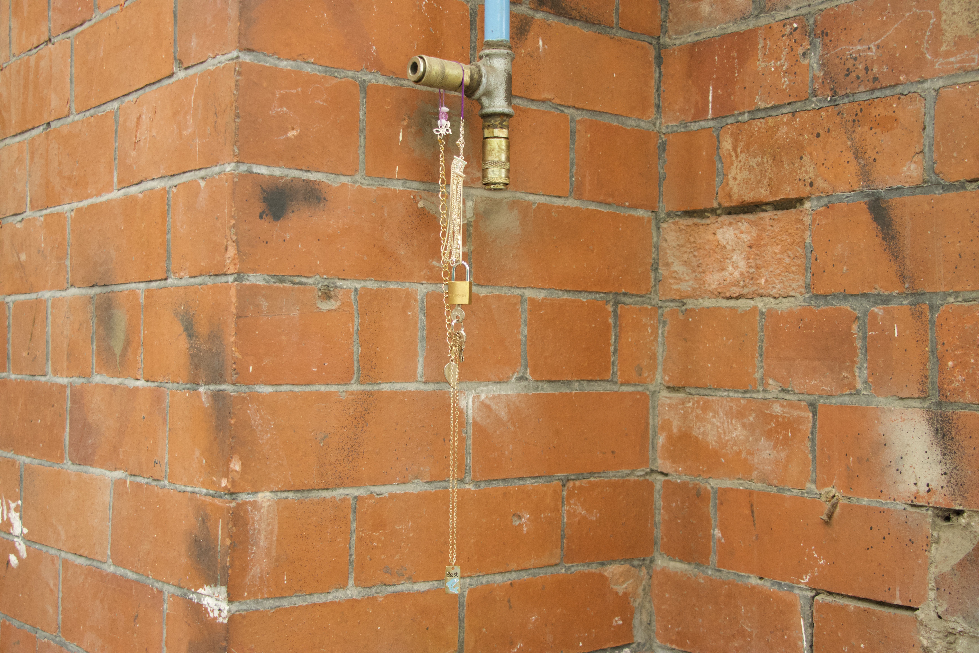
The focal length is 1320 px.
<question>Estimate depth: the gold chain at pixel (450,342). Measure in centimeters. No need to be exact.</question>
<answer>Estimated at 129 centimeters.</answer>
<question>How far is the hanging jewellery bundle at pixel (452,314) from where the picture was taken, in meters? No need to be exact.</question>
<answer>It's roughly 1.29 meters from the lens.</answer>
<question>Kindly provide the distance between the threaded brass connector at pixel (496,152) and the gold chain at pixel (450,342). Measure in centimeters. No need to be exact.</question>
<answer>I'd say 19 centimeters.</answer>
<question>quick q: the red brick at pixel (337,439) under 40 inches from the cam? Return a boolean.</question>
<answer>false</answer>
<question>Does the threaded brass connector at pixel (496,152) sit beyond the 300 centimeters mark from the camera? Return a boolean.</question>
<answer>false</answer>
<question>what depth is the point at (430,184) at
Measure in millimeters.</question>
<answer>Around 1303 millimeters.</answer>
